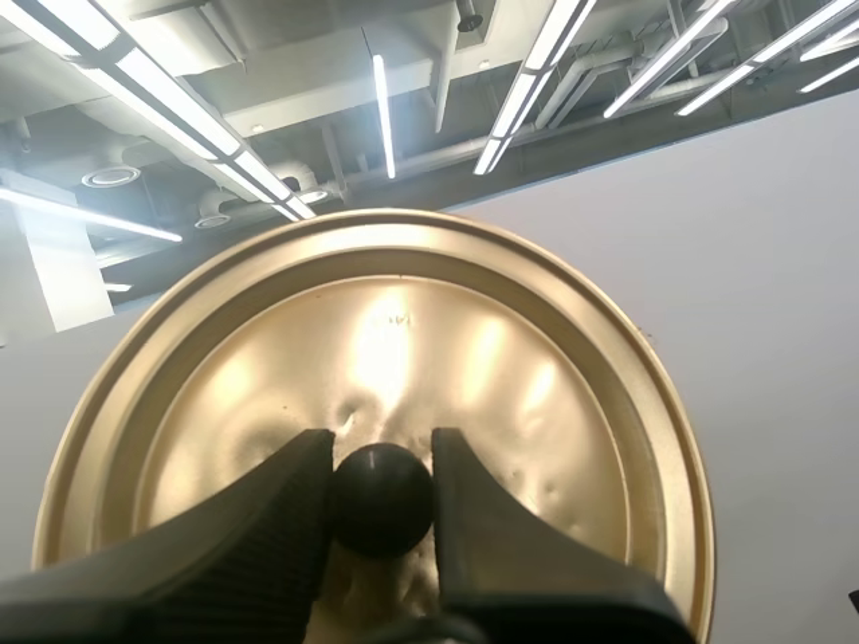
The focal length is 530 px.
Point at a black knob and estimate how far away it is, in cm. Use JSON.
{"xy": [383, 503], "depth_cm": 11.5}
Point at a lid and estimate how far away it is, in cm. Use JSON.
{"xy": [538, 403], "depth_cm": 14.3}
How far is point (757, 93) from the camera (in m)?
5.017
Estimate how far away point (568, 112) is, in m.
4.982
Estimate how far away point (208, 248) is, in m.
4.404
